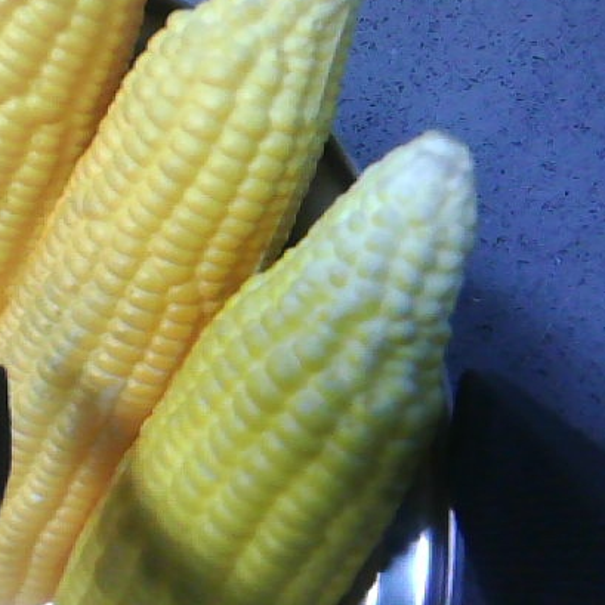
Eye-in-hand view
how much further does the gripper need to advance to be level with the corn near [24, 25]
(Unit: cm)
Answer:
4.1 cm
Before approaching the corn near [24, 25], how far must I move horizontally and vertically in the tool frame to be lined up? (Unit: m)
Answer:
Left 0.040 m / up 0.059 m
